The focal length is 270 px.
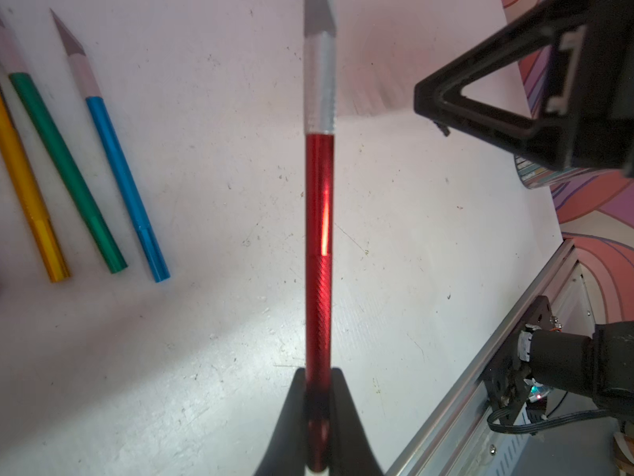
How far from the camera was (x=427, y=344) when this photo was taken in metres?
0.256

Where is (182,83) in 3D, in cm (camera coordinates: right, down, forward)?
(-8.1, -8.7, 15.9)

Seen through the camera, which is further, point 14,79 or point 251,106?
point 251,106

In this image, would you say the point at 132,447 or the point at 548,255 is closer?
the point at 132,447

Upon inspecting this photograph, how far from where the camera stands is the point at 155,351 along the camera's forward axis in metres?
0.139

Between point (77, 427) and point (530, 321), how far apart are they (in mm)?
462

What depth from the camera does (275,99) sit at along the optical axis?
192 mm

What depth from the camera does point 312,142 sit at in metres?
0.061

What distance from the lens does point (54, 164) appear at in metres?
0.125

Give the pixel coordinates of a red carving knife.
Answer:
(319,256)

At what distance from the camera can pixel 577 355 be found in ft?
0.959

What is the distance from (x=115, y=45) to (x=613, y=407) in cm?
48.1

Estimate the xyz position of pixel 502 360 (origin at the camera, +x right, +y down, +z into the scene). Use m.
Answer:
(0.215, 0.133, 0.311)

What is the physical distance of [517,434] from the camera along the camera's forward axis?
0.322 meters

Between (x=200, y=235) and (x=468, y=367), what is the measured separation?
0.299 meters

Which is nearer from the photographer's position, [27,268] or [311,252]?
[311,252]

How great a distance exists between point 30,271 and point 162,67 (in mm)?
119

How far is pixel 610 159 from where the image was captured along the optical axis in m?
0.114
